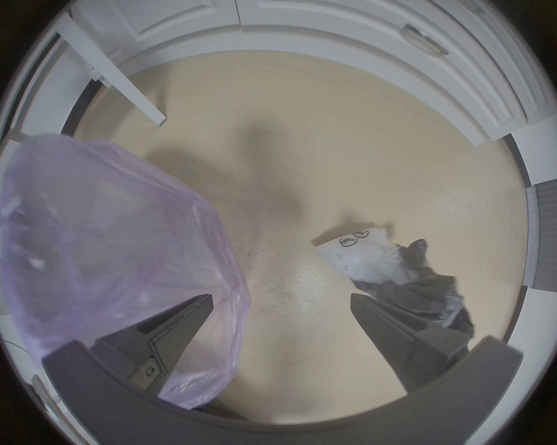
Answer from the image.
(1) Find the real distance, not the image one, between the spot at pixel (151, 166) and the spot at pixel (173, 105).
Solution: about 6.3 inches
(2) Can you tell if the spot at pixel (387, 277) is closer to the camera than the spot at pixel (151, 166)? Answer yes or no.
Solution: yes
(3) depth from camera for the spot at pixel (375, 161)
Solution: about 9.2 inches
